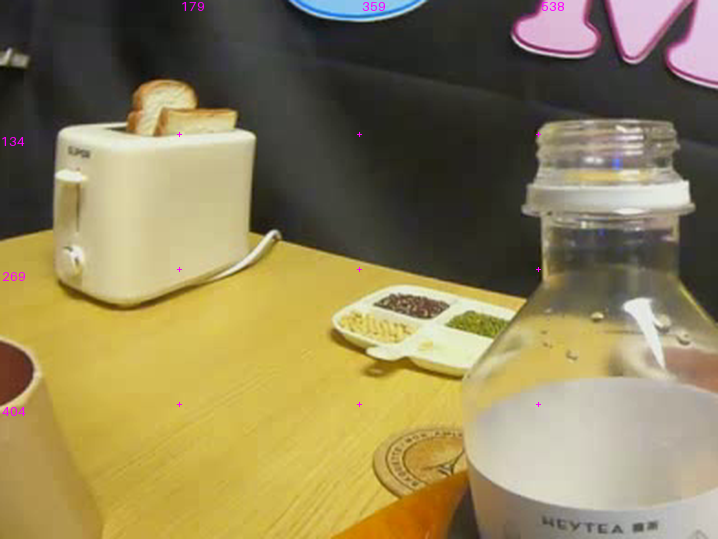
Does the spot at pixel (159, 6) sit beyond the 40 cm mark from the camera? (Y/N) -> Y
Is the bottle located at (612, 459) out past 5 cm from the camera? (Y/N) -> Y
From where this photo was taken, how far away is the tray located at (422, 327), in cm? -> The tray located at (422, 327) appears at a camera distance of 49.9 cm.
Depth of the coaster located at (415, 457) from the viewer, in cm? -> The distance from the camera to the coaster located at (415, 457) is 32.2 cm.
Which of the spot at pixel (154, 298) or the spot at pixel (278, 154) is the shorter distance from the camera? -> In the comparison between the spot at pixel (154, 298) and the spot at pixel (278, 154), the closer to the camera is the spot at pixel (154, 298).
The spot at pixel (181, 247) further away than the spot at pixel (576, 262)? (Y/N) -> Y
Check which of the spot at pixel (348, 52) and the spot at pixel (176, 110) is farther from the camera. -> Between the spot at pixel (348, 52) and the spot at pixel (176, 110), the greater distance from the camera belongs to the spot at pixel (348, 52).
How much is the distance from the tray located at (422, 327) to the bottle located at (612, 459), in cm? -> Straight-line distance, the tray located at (422, 327) to the bottle located at (612, 459): 41.0 cm.
